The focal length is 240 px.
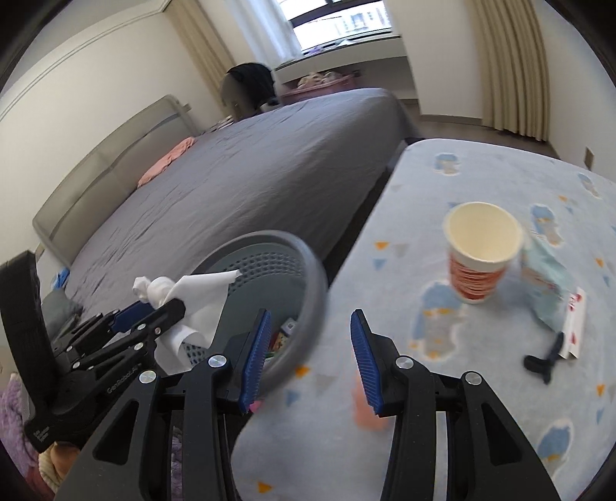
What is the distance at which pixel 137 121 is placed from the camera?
4.928 feet

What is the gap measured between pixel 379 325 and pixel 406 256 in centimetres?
9.2

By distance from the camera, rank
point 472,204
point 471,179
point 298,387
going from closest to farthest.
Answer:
point 472,204
point 298,387
point 471,179

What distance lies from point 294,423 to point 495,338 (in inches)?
8.09

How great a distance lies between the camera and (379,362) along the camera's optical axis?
0.077 metres

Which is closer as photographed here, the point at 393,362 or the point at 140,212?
the point at 393,362

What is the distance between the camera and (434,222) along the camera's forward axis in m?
0.279

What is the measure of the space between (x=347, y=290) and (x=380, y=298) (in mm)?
39

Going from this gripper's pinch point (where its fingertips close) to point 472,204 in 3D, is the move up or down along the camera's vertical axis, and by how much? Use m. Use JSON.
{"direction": "up", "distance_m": 0.091}

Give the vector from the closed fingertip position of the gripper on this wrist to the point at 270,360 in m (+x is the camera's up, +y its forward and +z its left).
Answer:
(-0.058, 0.086, 0.039)

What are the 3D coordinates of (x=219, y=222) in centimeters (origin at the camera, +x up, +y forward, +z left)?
(8.3, 45.2, 18.4)

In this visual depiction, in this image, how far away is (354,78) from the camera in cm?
184.5

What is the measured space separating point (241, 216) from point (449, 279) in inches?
15.41

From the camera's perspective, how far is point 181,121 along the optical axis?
1.800m

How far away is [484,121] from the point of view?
1102 mm

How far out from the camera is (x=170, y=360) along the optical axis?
0.537ft

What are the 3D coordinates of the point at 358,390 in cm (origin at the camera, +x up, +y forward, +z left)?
(-11.4, 18.8, -4.4)

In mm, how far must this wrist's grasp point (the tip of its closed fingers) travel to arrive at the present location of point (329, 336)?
113

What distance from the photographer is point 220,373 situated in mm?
71

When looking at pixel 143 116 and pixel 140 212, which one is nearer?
pixel 140 212

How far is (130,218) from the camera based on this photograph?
3.098 ft

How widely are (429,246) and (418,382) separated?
233 mm

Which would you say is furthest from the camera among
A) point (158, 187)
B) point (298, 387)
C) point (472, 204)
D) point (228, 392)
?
point (158, 187)

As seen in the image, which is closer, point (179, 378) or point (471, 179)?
point (179, 378)

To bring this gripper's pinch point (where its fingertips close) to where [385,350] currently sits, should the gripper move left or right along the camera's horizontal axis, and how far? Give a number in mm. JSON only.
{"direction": "right", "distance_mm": 28}

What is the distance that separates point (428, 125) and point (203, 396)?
6.487 feet

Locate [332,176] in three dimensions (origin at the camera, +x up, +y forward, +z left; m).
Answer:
(0.237, 0.615, -0.063)
